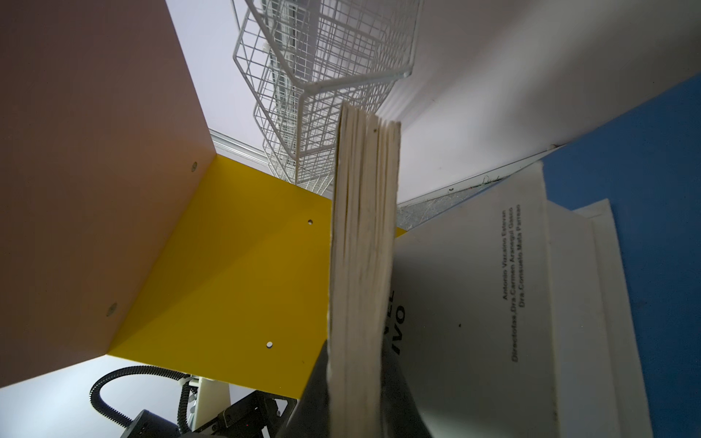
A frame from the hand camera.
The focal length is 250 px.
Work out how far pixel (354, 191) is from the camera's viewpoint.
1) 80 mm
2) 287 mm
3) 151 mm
1)
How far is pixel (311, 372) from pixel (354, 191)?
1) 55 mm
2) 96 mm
1)
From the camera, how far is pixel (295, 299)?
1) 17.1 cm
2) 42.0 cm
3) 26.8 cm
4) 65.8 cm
3)
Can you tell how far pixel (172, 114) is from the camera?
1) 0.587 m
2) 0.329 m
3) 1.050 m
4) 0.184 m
4)
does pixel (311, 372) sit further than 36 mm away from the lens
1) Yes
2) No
1)
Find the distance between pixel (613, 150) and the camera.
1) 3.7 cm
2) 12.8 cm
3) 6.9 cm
2)
